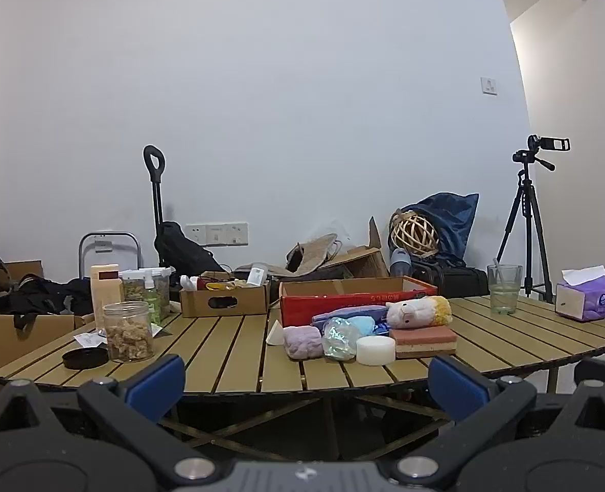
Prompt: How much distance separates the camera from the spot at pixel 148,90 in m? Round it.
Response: approx. 1.5 metres

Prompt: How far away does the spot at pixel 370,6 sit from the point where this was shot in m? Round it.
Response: approx. 1.5 metres

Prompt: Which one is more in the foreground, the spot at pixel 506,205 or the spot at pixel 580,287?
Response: the spot at pixel 580,287

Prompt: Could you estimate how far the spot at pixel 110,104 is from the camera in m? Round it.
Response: approx. 1.5 metres

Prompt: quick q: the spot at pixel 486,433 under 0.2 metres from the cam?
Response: yes

